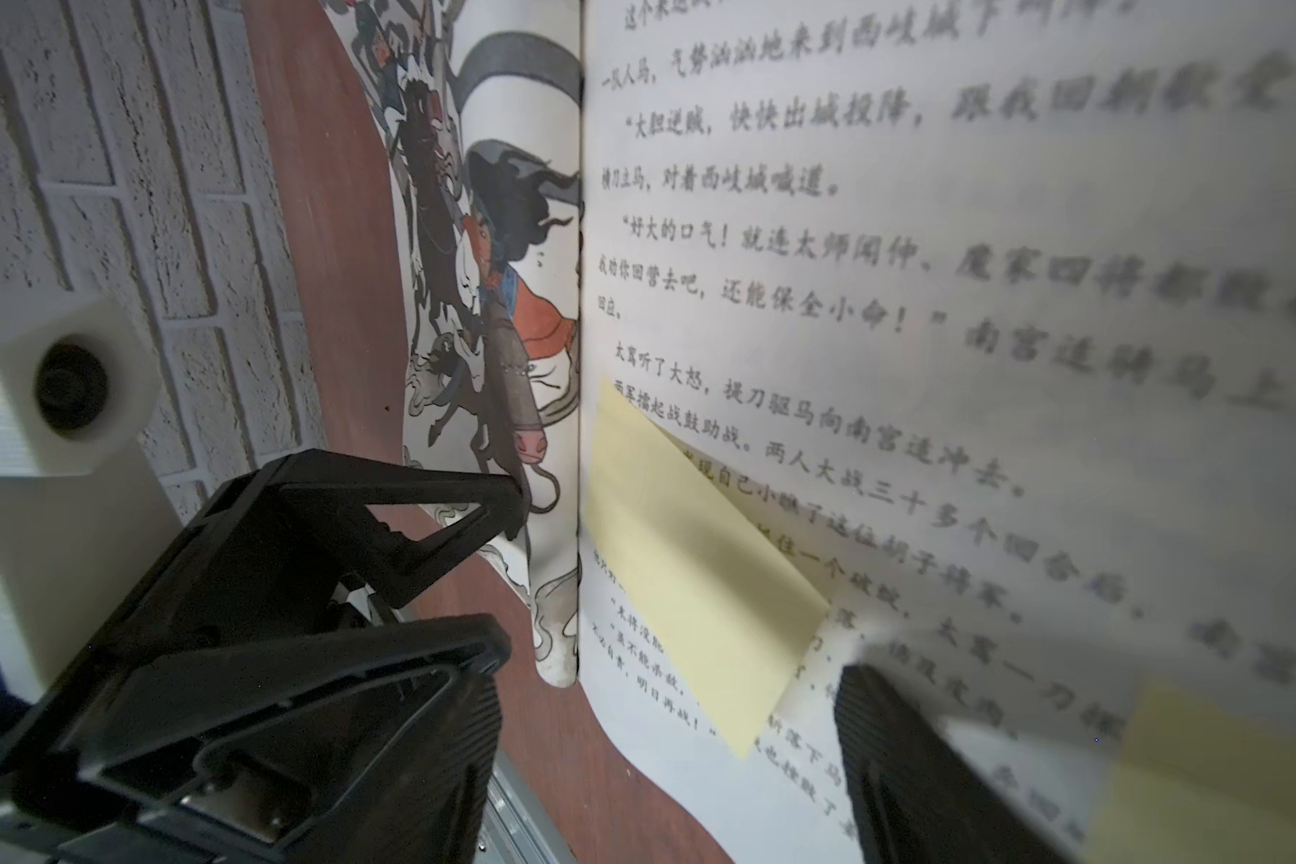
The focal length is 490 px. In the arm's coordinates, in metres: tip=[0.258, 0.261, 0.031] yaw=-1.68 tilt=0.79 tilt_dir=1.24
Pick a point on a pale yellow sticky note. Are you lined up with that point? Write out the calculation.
Pale yellow sticky note: pixel (729, 606)
Where the gripper would land if it went straight down: (751, 636)
Error right in the picture: about -0.007 m
Error up in the picture: about 0.004 m
Picture right, in the arm's axes = (cos(yaw), sin(yaw)) = (cos(-1.68), sin(-1.68)) = (-0.109, -0.994)
Picture up, in the arm's axes = (-sin(yaw), cos(yaw)) = (0.994, -0.109)
Move = error right * picture right + error up * picture up = -0.007 * (-0.109, -0.994) + 0.004 * (0.994, -0.109) = (0.005, 0.007) m
New position = tip + move = (0.258, 0.261) + (0.005, 0.007) = (0.263, 0.268) m
Distance to move = sqrt(0.005^2 + 0.007^2) = 0.009 m
Lined up (within 0.02 m)? 0.009 < 0.02, so yes
